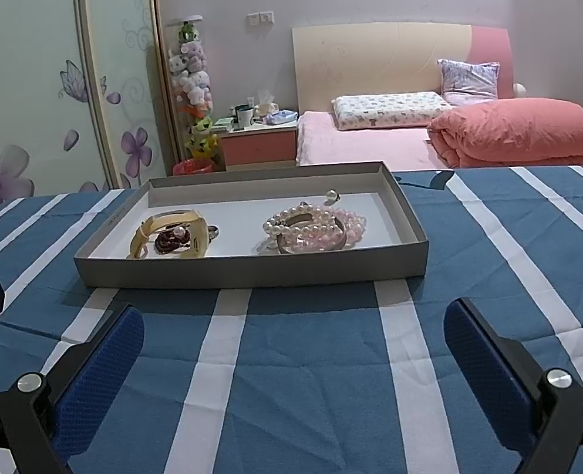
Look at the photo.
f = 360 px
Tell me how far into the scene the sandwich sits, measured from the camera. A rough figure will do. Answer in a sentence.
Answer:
I don't see the sandwich anywhere in the frame.
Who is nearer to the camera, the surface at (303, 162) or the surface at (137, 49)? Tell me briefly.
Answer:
the surface at (303, 162)
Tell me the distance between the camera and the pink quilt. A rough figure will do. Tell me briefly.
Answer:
Looks like 1.0 m.
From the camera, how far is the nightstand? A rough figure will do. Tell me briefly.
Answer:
Around 2.0 m.
